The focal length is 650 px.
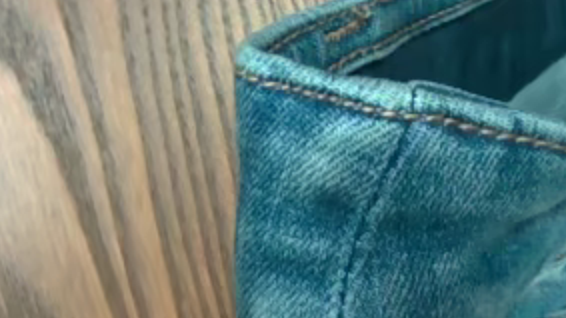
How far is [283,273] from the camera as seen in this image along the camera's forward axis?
0.09 meters

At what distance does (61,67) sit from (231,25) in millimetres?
58

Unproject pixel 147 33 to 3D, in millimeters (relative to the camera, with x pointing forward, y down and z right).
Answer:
(222, -41, -44)

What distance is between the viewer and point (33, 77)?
0.727ft

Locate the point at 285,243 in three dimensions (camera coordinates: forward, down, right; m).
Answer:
(0.084, 0.011, 0.000)

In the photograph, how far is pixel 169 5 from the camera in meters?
0.22

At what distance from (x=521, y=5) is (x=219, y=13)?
99 millimetres

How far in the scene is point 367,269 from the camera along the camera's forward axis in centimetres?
8.3

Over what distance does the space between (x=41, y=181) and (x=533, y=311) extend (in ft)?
0.57

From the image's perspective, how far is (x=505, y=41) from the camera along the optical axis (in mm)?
214

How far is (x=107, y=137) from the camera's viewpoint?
221 mm

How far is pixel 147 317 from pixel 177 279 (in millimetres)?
17

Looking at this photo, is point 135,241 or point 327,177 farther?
point 135,241

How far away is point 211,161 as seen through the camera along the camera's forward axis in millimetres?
221

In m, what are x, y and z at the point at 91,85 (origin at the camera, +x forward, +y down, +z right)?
(0.221, -0.024, -0.063)

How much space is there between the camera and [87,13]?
22.2 centimetres

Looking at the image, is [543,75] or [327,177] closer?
[327,177]

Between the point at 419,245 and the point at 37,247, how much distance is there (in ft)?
0.55

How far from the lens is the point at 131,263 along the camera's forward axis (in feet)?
0.72
